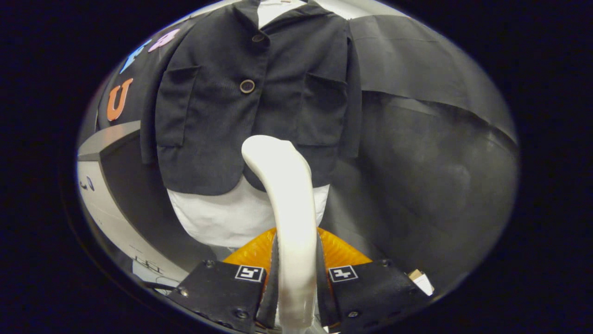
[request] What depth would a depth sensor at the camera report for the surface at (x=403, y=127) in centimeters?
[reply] around 38.1 cm
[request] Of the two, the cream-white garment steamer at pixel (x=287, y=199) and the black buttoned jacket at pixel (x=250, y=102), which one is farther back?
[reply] the black buttoned jacket
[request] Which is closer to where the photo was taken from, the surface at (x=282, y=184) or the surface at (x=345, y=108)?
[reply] the surface at (x=282, y=184)
